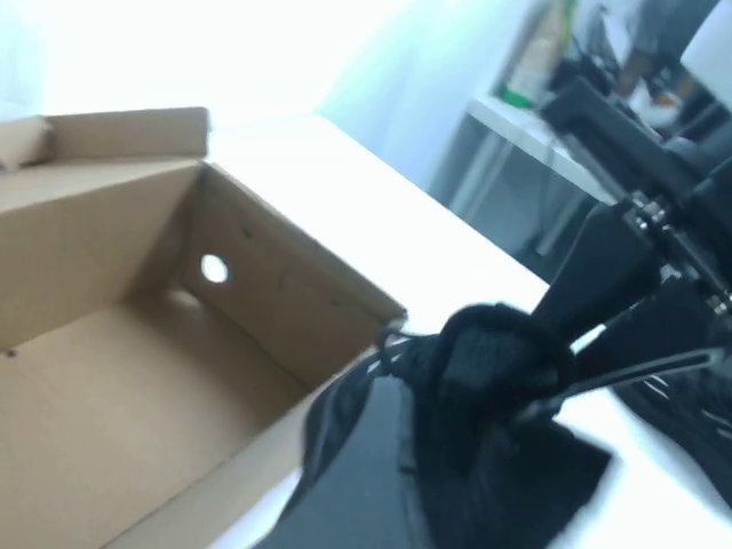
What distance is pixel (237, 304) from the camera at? 59.9 centimetres
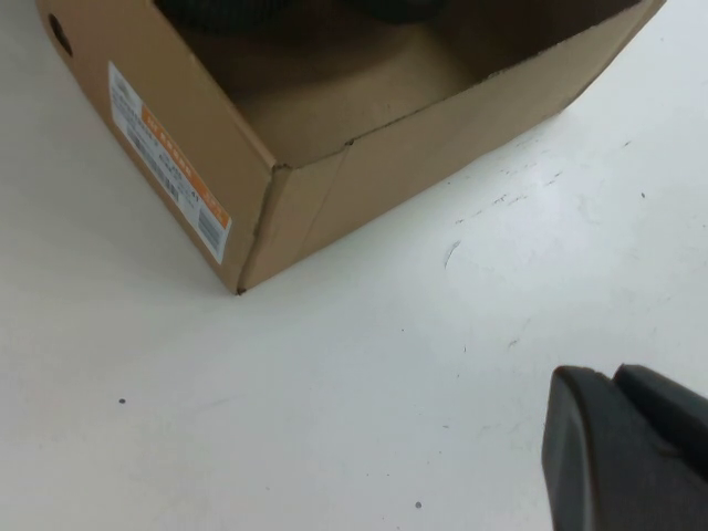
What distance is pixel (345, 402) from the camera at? 37.2 centimetres
